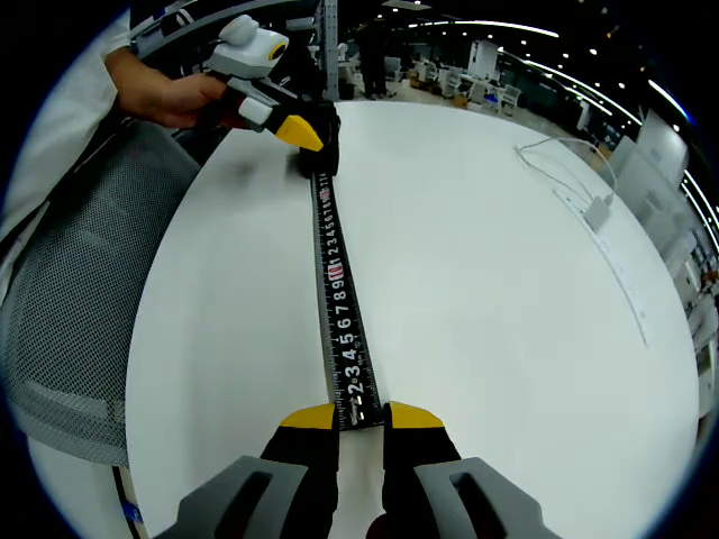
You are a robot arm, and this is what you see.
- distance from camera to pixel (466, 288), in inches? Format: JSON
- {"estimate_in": 6.5}
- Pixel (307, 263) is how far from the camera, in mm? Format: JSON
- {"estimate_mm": 176}
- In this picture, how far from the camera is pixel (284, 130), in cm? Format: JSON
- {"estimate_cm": 19.6}
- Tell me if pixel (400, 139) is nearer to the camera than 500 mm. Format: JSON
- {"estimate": true}
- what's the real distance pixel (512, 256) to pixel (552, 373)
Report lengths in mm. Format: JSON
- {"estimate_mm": 109}
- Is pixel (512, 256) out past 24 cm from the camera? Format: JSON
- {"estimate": false}
